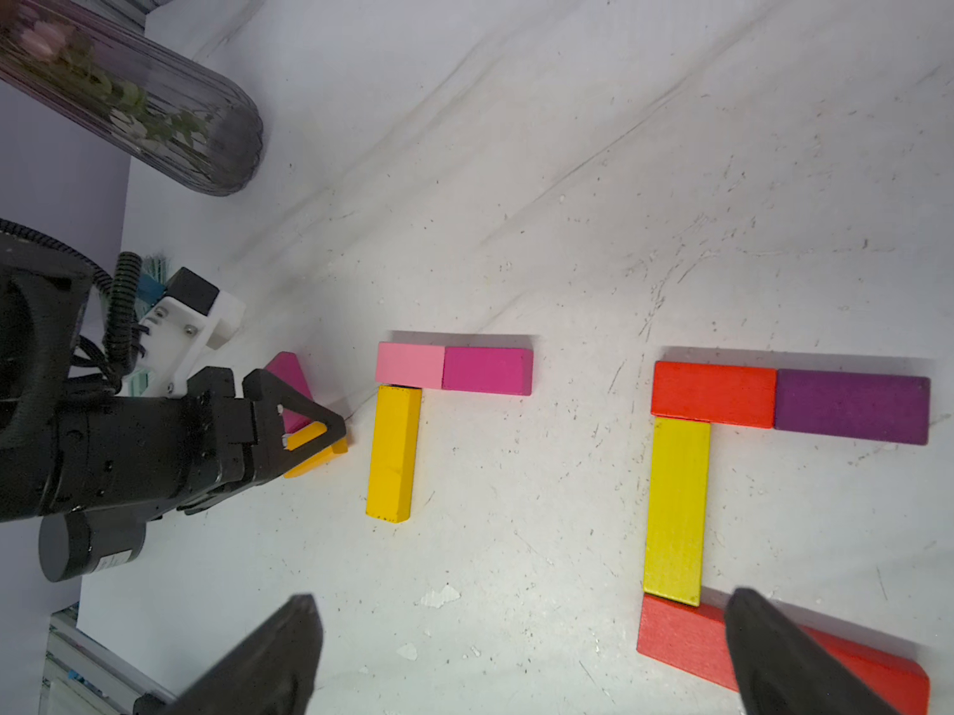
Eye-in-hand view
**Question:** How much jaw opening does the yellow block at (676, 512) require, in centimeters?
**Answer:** Around 2.9 cm.

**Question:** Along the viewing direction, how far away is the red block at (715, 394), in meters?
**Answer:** Around 0.226 m.

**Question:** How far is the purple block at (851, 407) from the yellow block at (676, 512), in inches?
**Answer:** Around 3.7 in.

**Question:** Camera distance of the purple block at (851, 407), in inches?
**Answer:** Around 8.0 in.

